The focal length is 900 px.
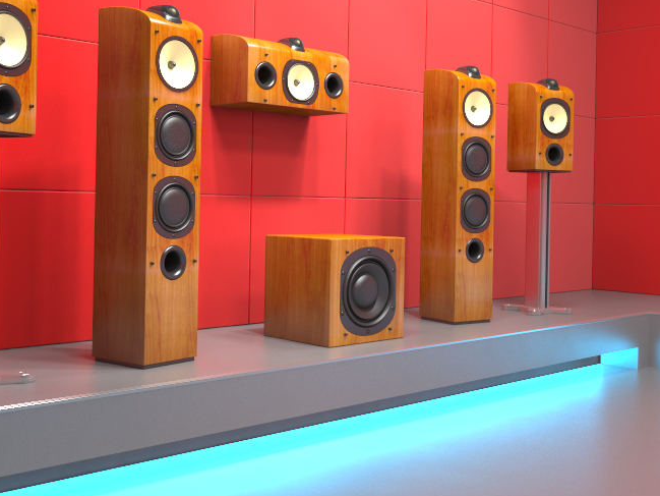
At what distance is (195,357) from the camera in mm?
2797

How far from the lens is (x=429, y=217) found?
3.72 m

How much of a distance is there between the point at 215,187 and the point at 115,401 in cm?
127

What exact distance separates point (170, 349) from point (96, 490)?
475mm

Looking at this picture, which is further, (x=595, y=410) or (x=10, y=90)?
(x=595, y=410)

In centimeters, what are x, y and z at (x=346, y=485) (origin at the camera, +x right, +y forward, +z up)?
(4, 237, -61)

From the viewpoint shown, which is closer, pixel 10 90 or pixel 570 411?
pixel 10 90

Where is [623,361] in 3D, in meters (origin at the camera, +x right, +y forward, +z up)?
(1.35, 4.10, -0.52)

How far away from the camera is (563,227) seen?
5001mm

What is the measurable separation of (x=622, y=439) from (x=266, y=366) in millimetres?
1151

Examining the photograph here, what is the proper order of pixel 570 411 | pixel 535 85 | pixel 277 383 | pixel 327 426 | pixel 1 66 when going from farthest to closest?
1. pixel 535 85
2. pixel 570 411
3. pixel 327 426
4. pixel 277 383
5. pixel 1 66

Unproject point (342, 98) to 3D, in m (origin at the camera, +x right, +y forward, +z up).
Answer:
(0.05, 3.51, 0.58)

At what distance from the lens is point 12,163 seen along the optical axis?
2.89 meters

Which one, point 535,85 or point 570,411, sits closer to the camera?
point 570,411

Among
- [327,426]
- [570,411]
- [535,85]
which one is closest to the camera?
[327,426]

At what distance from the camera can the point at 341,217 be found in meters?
3.85

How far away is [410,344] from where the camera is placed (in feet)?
10.1

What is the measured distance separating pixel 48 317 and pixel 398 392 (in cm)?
116

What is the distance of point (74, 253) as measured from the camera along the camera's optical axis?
10.0 ft

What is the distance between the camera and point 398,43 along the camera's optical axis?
4032 mm

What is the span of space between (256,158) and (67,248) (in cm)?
84

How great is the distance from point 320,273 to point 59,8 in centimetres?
121

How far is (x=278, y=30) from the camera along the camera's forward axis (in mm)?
3569
